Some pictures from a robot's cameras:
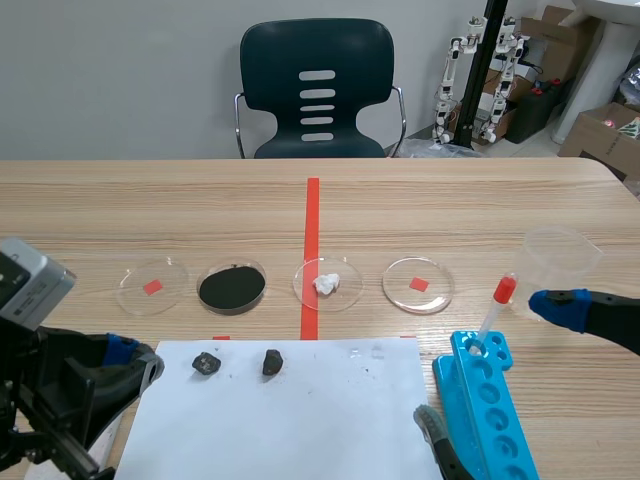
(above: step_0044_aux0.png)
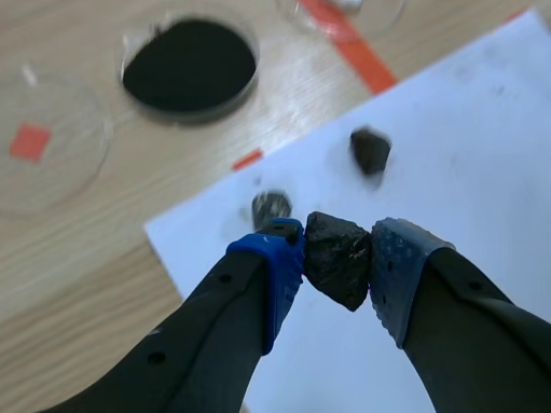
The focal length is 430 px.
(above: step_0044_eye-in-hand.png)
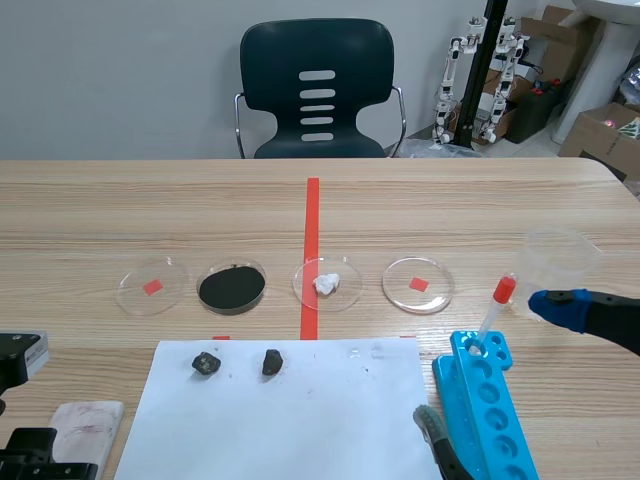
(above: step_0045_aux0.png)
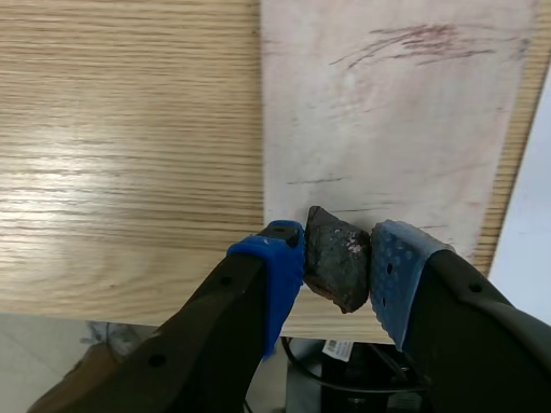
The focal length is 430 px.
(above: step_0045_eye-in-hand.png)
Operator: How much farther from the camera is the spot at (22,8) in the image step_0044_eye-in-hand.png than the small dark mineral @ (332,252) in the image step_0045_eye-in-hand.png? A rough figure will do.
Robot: 14 centimetres.
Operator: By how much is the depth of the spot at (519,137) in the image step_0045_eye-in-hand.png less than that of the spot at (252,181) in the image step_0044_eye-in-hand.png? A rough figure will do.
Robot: 13 centimetres.
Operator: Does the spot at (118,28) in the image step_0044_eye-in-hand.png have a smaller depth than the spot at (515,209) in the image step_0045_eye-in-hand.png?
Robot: No.
